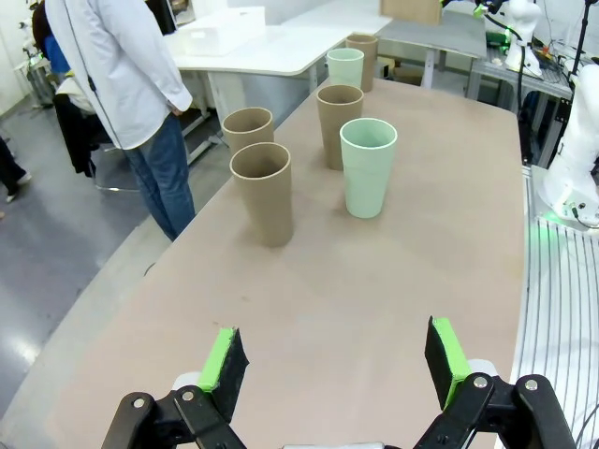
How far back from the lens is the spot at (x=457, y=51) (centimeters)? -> It's roughly 150.1 centimeters from the lens.
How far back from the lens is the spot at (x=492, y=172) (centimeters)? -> It's roughly 66.7 centimeters from the lens.
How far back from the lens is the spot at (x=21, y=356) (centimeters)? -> It's roughly 132.0 centimeters from the lens.
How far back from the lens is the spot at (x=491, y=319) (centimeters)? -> It's roughly 44.6 centimeters from the lens.
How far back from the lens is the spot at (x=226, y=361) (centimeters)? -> It's roughly 11.6 centimeters from the lens.
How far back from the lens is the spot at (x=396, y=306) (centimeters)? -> It's roughly 48.1 centimeters from the lens.
